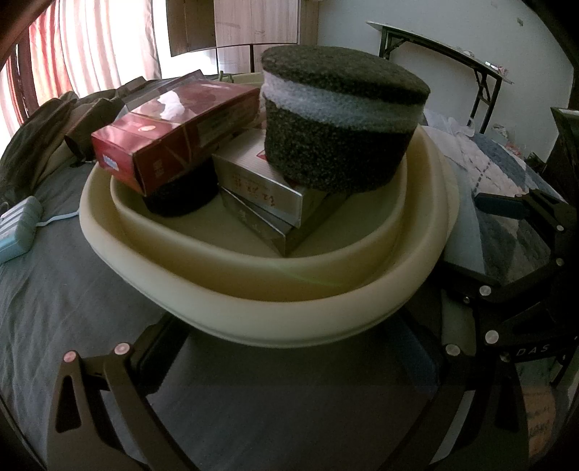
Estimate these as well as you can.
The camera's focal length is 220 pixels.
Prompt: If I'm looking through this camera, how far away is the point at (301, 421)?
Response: The depth is 0.077 meters.

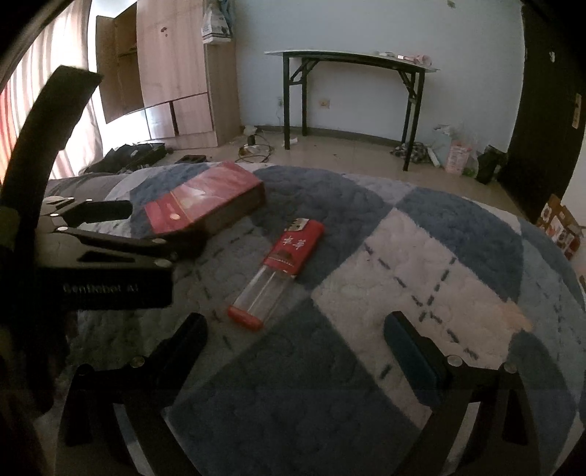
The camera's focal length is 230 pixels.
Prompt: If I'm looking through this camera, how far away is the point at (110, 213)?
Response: The depth is 0.170 meters.

